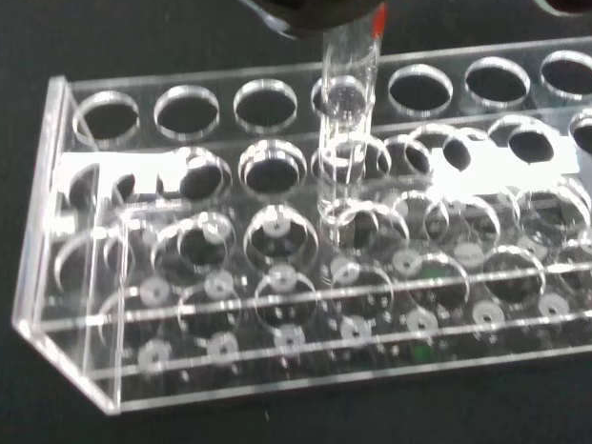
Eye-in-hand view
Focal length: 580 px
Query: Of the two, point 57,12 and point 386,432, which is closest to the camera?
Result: point 386,432
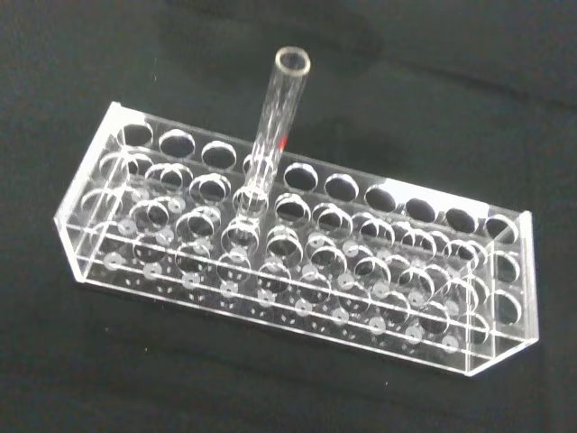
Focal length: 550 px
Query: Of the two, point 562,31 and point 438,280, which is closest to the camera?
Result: point 438,280
